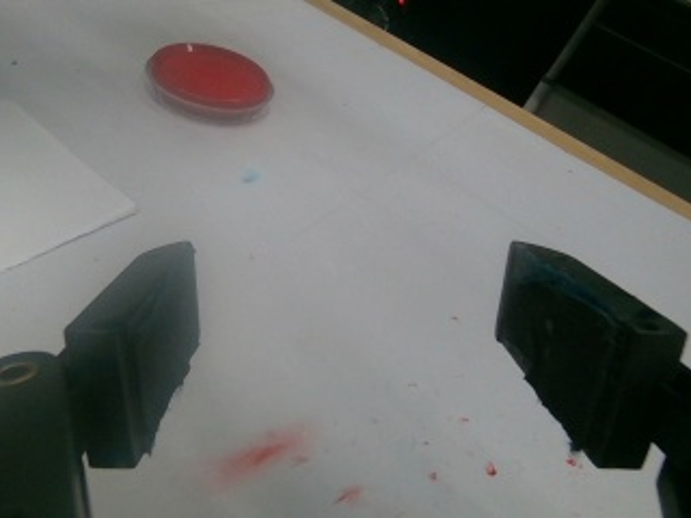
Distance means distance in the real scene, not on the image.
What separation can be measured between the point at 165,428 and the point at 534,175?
0.316m

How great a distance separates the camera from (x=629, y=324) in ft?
0.231

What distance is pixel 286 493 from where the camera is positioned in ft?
0.490

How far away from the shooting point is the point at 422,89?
41.4 centimetres

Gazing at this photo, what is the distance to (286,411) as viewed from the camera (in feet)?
0.553

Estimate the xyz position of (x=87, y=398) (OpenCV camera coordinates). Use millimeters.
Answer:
(-37, 20, 65)

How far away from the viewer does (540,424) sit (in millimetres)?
202

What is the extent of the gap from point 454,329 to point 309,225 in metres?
0.088

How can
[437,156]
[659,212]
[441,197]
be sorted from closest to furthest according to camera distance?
[441,197], [437,156], [659,212]

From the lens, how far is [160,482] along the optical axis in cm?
13.9

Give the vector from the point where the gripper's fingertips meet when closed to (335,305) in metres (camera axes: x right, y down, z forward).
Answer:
(-0.005, 0.014, 0.099)

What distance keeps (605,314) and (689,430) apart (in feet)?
0.059

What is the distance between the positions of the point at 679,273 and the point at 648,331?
318mm

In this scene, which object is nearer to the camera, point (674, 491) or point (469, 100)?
point (674, 491)

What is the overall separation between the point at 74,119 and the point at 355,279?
0.566 ft

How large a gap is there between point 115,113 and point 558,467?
27.7cm

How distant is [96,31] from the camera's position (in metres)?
0.312

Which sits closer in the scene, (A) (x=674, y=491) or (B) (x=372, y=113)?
(A) (x=674, y=491)

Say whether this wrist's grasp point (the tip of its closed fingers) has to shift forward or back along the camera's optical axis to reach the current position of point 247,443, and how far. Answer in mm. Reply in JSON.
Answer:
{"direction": "forward", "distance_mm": 44}

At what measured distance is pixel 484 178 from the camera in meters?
0.338

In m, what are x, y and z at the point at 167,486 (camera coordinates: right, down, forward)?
(-0.054, 0.070, 0.139)

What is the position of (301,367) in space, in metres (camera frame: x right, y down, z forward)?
(-0.018, 0.043, 0.183)

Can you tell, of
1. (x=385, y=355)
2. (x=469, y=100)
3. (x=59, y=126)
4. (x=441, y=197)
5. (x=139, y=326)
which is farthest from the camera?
(x=469, y=100)

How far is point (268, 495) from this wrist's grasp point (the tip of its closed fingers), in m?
0.081

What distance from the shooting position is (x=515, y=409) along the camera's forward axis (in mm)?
203

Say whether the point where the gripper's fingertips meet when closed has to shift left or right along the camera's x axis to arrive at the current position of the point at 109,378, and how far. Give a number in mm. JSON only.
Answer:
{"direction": "left", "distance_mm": 34}
